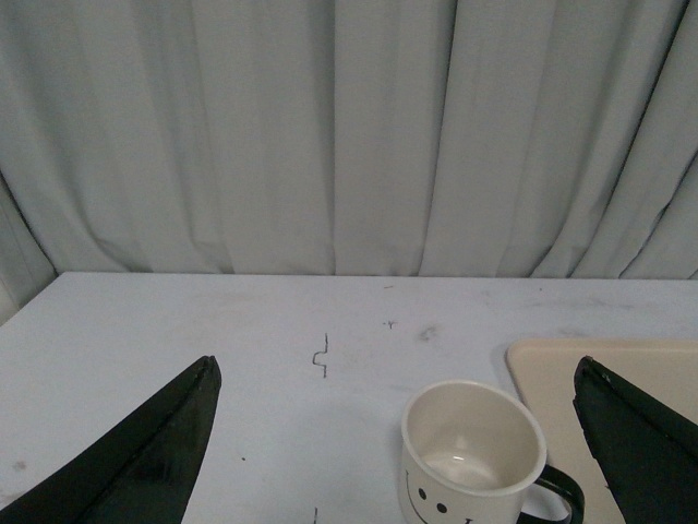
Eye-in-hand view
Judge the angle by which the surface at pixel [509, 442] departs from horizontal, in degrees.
89 degrees.
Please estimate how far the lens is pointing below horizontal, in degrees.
30 degrees.
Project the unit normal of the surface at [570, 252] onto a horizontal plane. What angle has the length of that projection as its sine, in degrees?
77 degrees.
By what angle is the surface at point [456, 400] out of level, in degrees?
90 degrees.
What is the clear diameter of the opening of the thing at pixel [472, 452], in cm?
8.7 cm.
